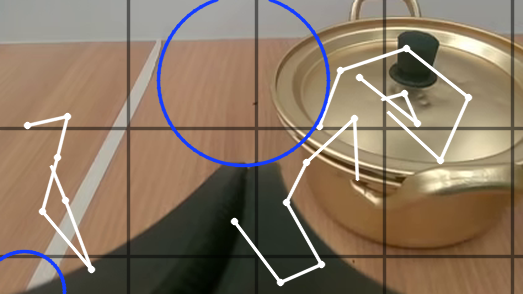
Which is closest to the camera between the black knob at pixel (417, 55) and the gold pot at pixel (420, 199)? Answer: The gold pot is in front.
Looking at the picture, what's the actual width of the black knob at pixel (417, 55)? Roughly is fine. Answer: I'd say 2 cm.
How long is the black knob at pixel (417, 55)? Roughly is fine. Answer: Around 3 cm long.
